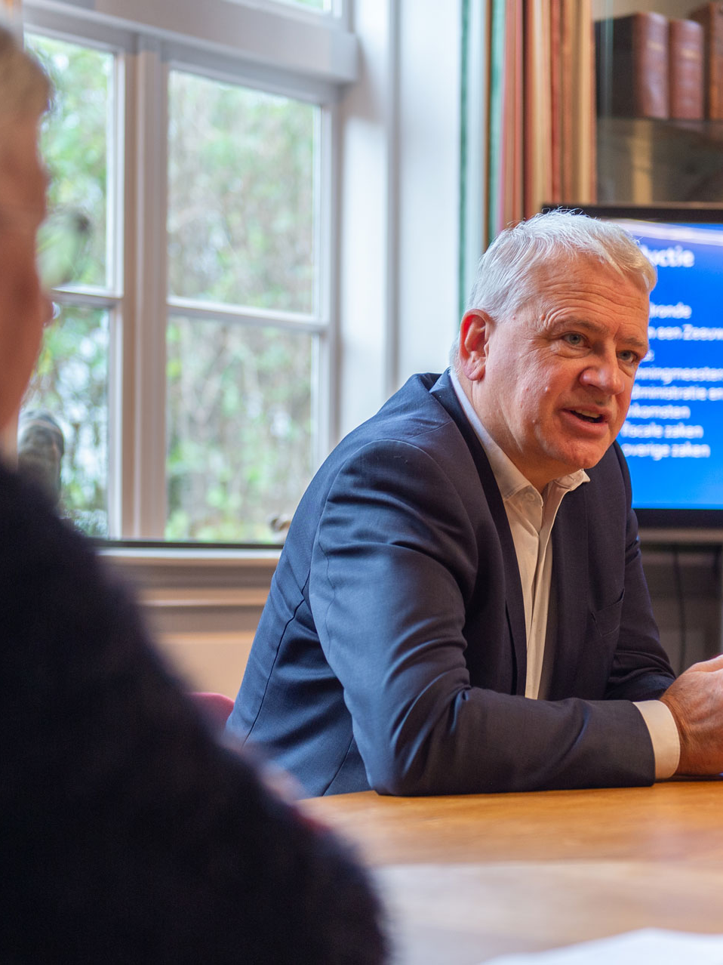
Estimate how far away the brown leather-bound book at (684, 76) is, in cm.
358.2
